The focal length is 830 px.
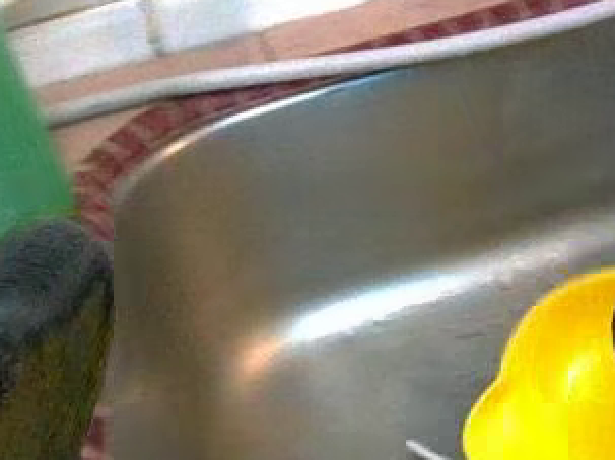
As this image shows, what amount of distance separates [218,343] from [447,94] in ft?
0.555

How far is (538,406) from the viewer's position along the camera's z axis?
0.359 meters

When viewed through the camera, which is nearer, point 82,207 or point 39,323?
point 39,323

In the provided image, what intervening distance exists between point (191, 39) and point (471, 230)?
0.189m

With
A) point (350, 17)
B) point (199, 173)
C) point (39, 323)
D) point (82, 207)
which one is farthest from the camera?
point (350, 17)

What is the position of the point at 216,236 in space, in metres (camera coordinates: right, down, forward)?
(-0.045, 0.003, 0.400)

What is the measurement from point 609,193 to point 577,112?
0.058 m

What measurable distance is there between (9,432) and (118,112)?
0.351 metres

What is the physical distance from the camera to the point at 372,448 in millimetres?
379

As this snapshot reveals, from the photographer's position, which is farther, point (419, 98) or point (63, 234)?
point (419, 98)

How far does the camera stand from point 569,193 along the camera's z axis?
456mm

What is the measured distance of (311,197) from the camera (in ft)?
1.385

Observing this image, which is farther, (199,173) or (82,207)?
(199,173)

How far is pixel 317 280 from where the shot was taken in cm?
43.9

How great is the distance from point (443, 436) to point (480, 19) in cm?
20.8

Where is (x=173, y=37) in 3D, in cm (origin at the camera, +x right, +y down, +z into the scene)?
(-7.5, -10.7, 45.8)

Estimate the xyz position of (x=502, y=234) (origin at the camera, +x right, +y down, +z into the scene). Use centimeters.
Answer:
(10.9, 0.3, 45.7)

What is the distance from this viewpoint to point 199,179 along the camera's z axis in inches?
15.38

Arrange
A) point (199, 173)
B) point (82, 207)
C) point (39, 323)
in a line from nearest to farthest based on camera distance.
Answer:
point (39, 323)
point (82, 207)
point (199, 173)

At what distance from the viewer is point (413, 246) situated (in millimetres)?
448

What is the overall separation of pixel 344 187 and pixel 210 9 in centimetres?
12.8

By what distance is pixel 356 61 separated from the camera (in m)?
0.399

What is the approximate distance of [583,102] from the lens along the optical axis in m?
0.431
